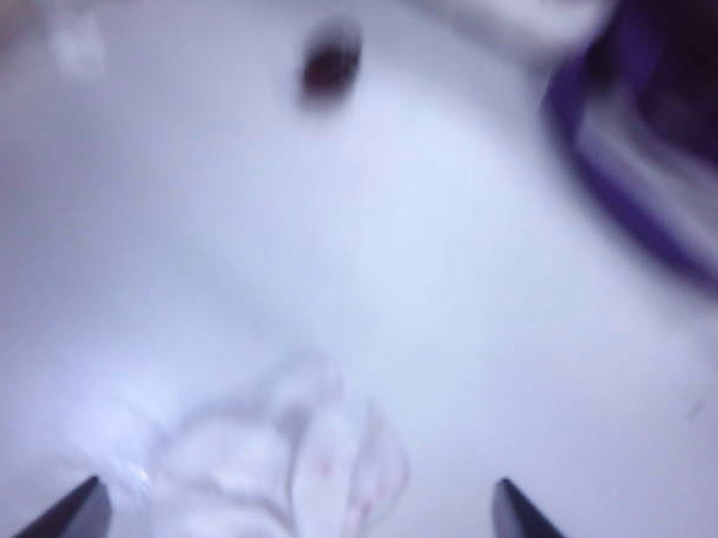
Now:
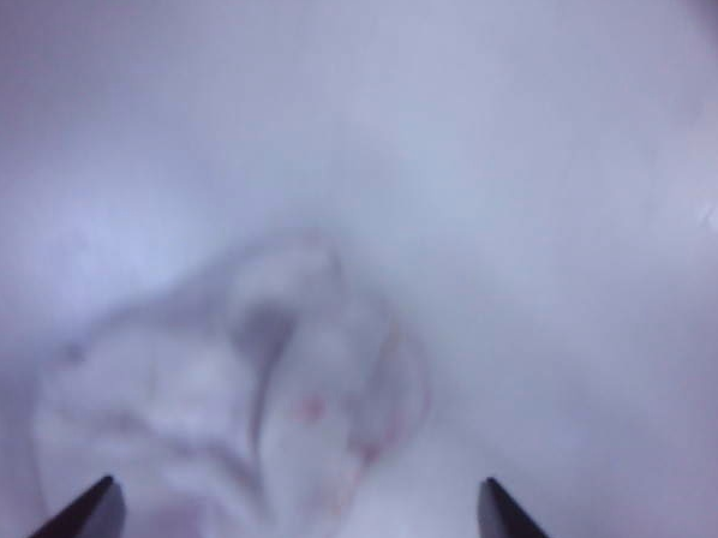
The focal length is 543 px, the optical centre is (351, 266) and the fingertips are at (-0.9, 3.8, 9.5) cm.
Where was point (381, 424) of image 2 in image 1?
[374, 485]
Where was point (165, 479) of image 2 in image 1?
[227, 520]
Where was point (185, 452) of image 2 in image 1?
[241, 501]
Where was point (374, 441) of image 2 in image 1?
[367, 498]
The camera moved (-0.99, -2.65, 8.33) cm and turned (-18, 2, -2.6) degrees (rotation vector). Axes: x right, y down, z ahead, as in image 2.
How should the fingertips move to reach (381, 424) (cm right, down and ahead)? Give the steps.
Match in image 1: (374, 485)
Lens distortion: small
With the camera's turn undone = (374, 485) rotated by (18, -2, 2.6) degrees = (348, 304)
Parallax in y = 304 − 424 = -120 px
Pixels from centre = 304 − 266 = 38 px
Depth = (focal length × move down − pixels from centre × move ahead) / parallax = (543 × (-2.65) − 38 × 8.33) / (-120) = (-1438.95 − 316.54) / (-120) = -1755.49 / (-120) = 14.6 cm
Right of the camera = (x − centre x) × depth / focal length = (381 − 351) × 14.6 / 543 = 0.8 cm
Down from the camera = (y − centre y) × depth / focal length = (424 − 266) × 14.6 / 543 = 4.2 cm
Offset = (right, down, depth) − fingertips = (0.8, 4.2, 14.6) − (-0.9, 3.8, 9.5) = (1.7, 0.4, 5.1) cm
Is that point where the fingertips would close? no
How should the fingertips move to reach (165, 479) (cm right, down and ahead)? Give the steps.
Match in image 1: (227, 520)
Lens distortion: small
With the camera's turn undone = (227, 520) rotated by (18, -2, 2.6) degrees = (212, 329)
Parallax in y = 329 − 479 = -150 px
Pixels from centre = 329 − 266 = 63 px
Depth = (focal length × move down − pixels from centre × move ahead) / parallax = (543 × (-2.65) − 63 × 8.33) / (-150) = (-1438.95 − 524.79) / (-150) = -1963.74 / (-150) = 13.1 cm
Right of the camera = (x − centre x) × depth / focal length = (165 − 351) × 13.1 / 543 = -4.5 cm
Down from the camera = (y − centre y) × depth / focal length = (479 − 266) × 13.1 / 543 = 5.1 cm
Offset = (right, down, depth) − fingertips = (-4.5, 5.1, 13.1) − (-0.9, 3.8, 9.5) = (-3.6, 1.3, 3.6) cm
Is that point where the fingertips would close? no
